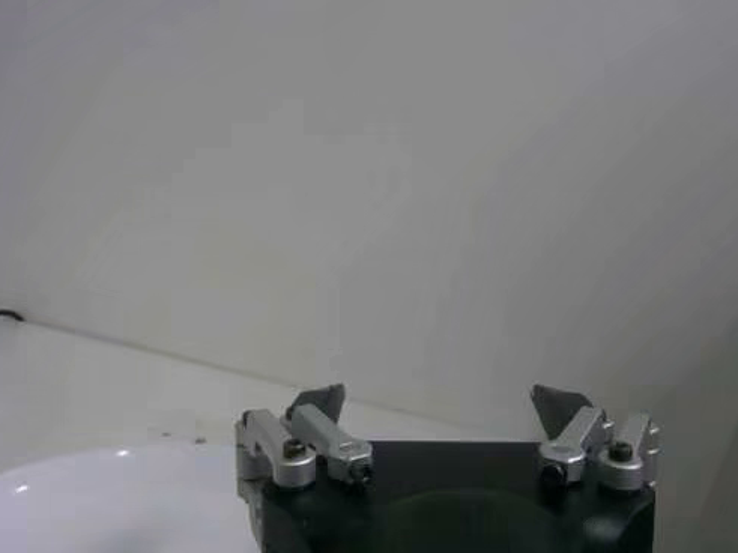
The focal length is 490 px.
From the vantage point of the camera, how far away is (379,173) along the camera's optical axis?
1.753ft

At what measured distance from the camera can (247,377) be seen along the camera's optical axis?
0.597 meters

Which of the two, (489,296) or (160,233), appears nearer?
(489,296)

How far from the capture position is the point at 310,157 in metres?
0.545

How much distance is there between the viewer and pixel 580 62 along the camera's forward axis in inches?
18.74

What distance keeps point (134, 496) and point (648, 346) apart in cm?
50.0

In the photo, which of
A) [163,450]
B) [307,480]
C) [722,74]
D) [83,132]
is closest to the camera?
[307,480]

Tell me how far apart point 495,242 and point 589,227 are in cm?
10.1

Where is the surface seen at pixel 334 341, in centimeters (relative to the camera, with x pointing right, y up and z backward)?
(-3.8, -7.6, -57.8)

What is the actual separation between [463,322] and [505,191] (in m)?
0.151

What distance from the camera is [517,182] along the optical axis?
1.669 ft

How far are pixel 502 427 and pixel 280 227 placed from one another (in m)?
0.344

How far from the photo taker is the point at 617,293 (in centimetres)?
50.9

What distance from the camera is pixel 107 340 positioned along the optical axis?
0.624 meters

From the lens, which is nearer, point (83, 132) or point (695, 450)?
point (695, 450)

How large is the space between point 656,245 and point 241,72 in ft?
1.577

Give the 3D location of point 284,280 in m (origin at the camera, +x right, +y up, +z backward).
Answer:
(-0.094, -0.004, -0.575)

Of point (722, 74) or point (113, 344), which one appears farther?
point (113, 344)

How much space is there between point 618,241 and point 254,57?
434 millimetres

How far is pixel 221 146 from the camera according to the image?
0.562 metres

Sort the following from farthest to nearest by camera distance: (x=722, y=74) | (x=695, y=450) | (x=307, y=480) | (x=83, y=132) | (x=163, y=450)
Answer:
(x=83, y=132) > (x=695, y=450) > (x=722, y=74) > (x=163, y=450) > (x=307, y=480)

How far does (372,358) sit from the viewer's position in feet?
1.881

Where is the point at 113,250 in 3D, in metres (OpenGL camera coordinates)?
(-0.297, 0.031, -0.605)
